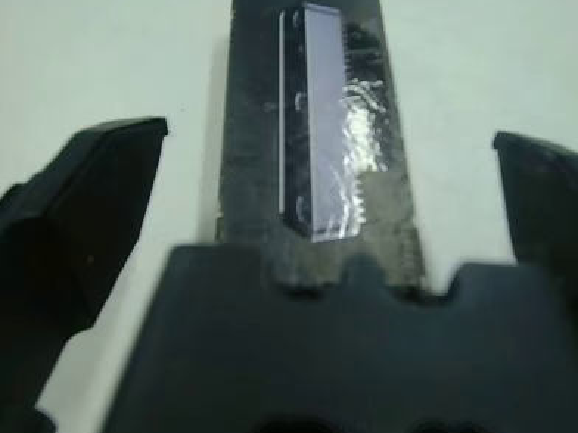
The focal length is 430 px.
Operator: Depth of the lid at (313, 136) from the viewer?
Robot: 12.8cm
Operator: the depth at point (173, 187)?
Robot: 15.9cm
Operator: Let me know the depth of point (37, 24).
Robot: 18.4cm
Operator: From where the camera sits, does point (74, 18) lie nearer than point (563, 429)?
Robot: no
Operator: Nearer to camera: point (409, 321), or point (6, 173)?
Robot: point (409, 321)
Operator: Depth reading at point (136, 302)?
Robot: 14.3cm
